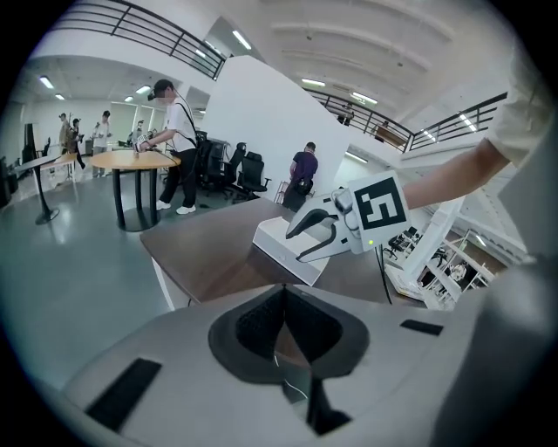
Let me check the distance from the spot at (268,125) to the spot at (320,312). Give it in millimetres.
3026 mm
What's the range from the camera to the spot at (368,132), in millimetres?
2955 mm
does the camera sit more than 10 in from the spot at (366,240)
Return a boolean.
false
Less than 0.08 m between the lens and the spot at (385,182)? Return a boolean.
false
